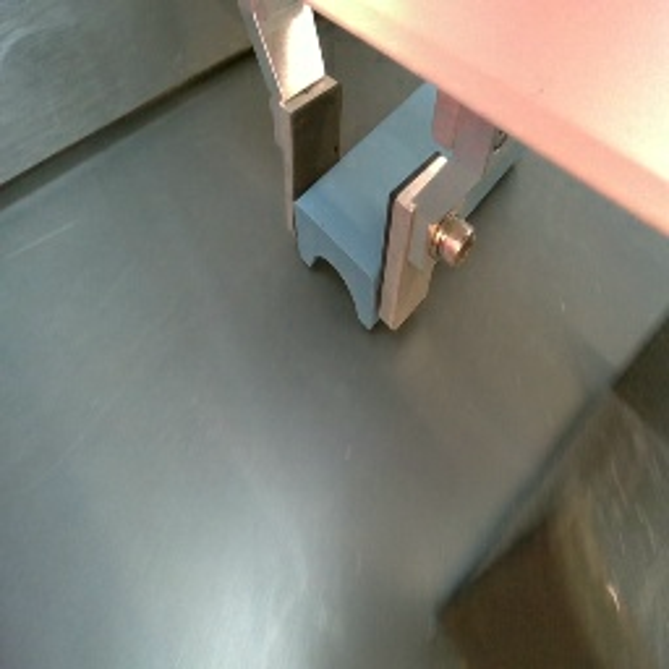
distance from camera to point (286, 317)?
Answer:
15.3 centimetres
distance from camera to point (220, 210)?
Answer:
17.8 centimetres
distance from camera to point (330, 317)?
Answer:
15.2 centimetres
